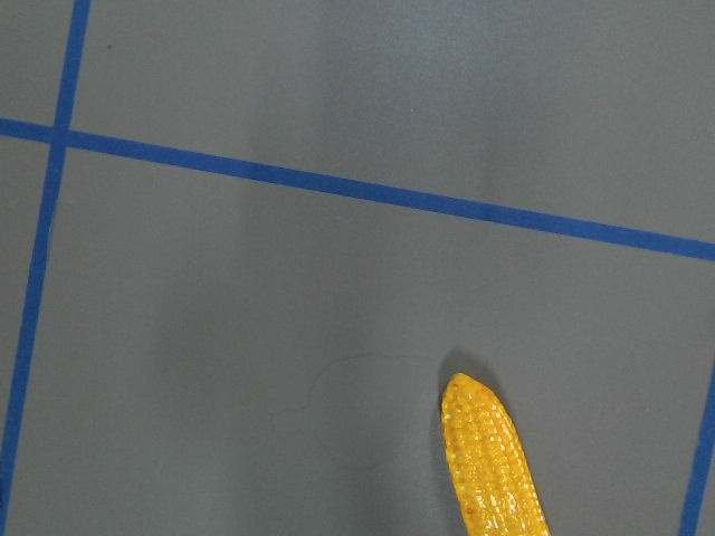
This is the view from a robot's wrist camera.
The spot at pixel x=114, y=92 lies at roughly 0.30m from the camera.
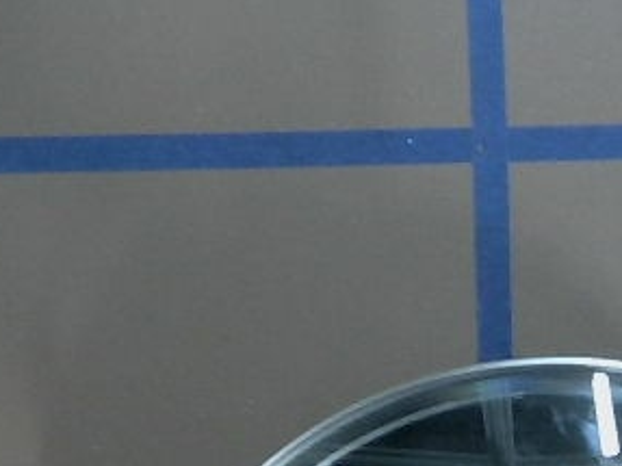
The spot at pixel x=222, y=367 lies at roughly 0.31m from the camera.
